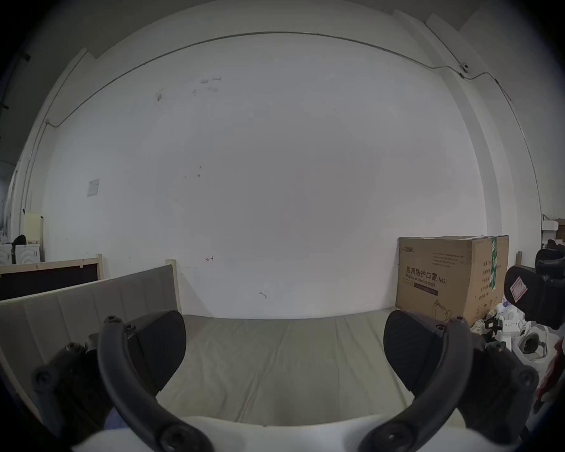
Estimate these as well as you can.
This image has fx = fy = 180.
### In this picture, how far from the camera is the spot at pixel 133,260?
The spot at pixel 133,260 sits about 1.050 m away.

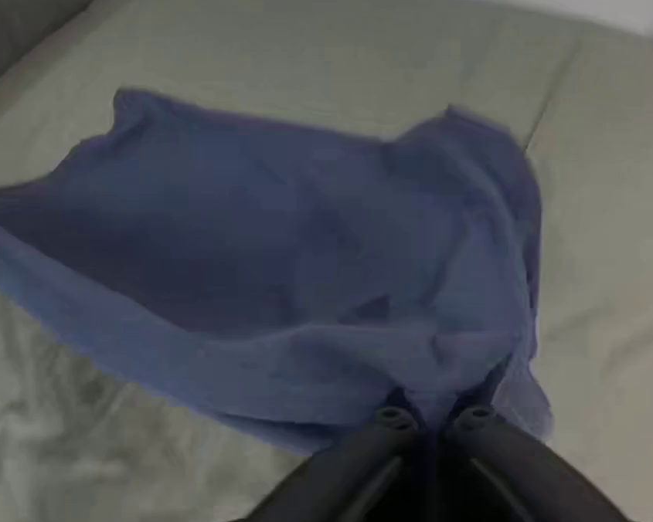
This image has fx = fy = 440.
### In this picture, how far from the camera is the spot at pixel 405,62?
The spot at pixel 405,62 sits about 0.596 m away.

